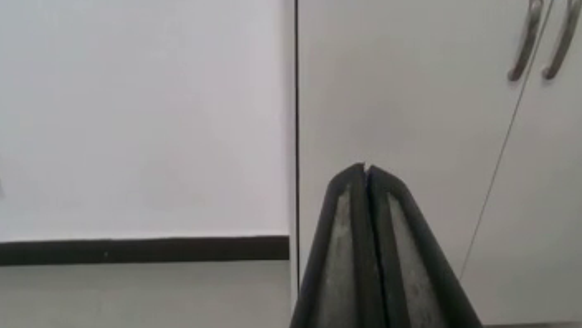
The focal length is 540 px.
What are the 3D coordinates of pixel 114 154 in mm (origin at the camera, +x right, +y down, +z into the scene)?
(-323, -15, 1024)

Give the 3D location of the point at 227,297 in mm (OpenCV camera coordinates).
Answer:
(-133, 281, 1137)

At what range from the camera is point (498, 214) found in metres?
0.735

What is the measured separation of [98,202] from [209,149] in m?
0.268

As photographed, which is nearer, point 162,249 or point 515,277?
point 515,277

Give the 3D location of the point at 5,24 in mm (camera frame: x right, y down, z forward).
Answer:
(-431, -210, 865)

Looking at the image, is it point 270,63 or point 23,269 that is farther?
point 23,269

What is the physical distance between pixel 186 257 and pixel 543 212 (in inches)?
29.81

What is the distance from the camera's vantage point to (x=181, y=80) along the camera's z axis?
92.6 cm

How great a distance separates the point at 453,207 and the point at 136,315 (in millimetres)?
710

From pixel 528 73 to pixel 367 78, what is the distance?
0.587ft

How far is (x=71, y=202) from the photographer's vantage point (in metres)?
1.102

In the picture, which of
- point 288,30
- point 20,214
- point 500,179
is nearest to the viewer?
point 288,30

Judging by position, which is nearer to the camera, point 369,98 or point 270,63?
point 369,98

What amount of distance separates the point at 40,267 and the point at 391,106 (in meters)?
0.939

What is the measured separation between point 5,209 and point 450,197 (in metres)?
0.883

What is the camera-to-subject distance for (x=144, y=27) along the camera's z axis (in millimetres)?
867

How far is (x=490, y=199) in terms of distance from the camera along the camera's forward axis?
2.352ft

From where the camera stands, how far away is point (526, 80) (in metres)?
0.592

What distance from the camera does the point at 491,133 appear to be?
64.0 centimetres

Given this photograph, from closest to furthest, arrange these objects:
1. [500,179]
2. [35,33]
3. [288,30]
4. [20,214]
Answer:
[288,30] < [500,179] < [35,33] < [20,214]

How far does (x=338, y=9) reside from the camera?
522 millimetres

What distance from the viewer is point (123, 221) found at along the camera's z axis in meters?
1.138
